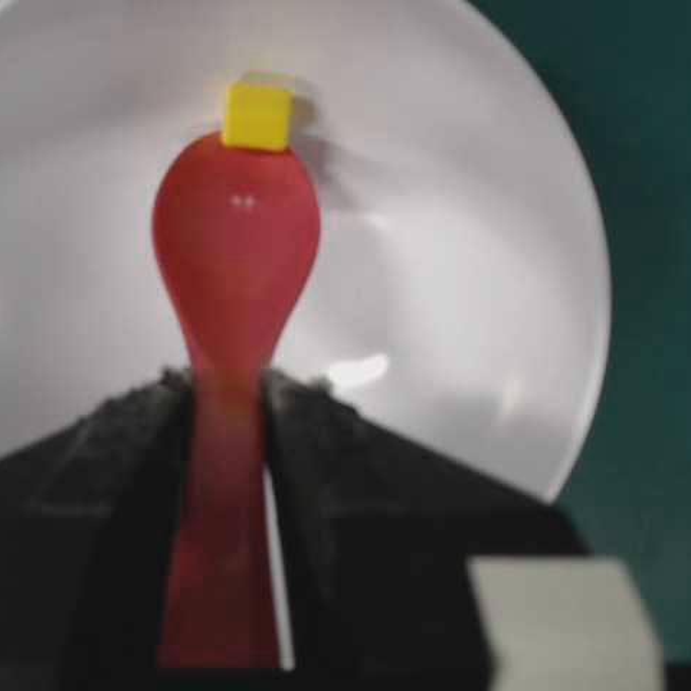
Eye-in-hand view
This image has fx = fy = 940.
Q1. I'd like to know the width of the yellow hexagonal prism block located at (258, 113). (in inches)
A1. 0.5 in or so.

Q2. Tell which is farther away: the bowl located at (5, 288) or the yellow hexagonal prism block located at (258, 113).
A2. Probably the bowl.

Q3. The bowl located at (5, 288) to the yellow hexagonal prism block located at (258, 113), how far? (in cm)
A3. That's roughly 7.9 cm.

